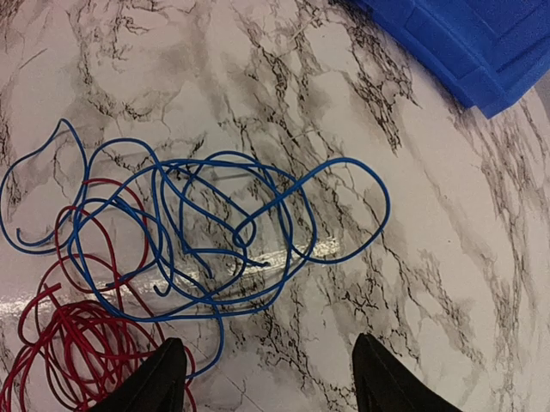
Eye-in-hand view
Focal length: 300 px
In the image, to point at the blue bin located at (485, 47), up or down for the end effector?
Up in the wrist-cam view.
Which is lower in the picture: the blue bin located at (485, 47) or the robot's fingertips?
In the picture, the robot's fingertips appear lower than the blue bin located at (485, 47).
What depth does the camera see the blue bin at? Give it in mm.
Looks like 265 mm.
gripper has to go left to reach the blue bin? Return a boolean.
false
